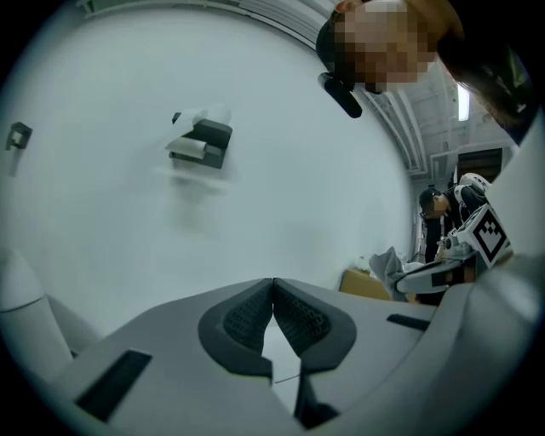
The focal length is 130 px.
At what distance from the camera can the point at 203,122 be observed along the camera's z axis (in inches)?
11.25

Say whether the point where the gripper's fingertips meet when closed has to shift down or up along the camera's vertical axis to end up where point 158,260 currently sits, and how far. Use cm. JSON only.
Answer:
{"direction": "down", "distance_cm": 8.1}

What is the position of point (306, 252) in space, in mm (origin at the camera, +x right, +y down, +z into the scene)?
(148, 156, 543)

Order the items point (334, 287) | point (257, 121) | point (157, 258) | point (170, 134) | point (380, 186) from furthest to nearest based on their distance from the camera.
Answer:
point (380, 186) > point (334, 287) > point (257, 121) > point (157, 258) > point (170, 134)

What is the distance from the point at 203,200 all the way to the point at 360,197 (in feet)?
2.85

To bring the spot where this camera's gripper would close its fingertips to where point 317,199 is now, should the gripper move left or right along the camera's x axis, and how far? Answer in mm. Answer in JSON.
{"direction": "right", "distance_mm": 197}

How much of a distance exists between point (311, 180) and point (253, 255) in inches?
15.82

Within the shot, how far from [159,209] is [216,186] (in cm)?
19.4

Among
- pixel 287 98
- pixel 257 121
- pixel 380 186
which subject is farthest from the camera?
pixel 380 186

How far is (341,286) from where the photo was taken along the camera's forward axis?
0.68 m

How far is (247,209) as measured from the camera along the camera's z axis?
0.44m

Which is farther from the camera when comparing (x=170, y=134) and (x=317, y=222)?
(x=317, y=222)

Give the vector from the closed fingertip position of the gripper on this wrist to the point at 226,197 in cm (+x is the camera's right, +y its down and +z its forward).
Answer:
(-16.0, -11.6, 29.7)

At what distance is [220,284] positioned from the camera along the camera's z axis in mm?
394

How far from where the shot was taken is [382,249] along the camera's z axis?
36.47 inches

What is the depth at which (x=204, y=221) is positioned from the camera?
1.241 feet

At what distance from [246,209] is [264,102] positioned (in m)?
0.48

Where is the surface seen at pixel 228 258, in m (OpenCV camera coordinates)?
(-0.147, 0.139, 0.408)

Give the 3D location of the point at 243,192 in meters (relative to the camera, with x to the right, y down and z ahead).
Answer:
(-0.097, -0.083, 0.431)

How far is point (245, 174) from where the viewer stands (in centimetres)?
43.3

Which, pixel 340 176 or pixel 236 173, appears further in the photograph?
pixel 340 176

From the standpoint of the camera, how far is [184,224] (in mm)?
352

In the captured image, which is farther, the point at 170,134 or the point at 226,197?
the point at 226,197

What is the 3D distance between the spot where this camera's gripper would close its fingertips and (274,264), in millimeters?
392

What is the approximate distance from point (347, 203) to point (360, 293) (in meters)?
0.51

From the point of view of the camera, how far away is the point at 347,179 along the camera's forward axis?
670 mm

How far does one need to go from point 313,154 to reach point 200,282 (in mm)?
702
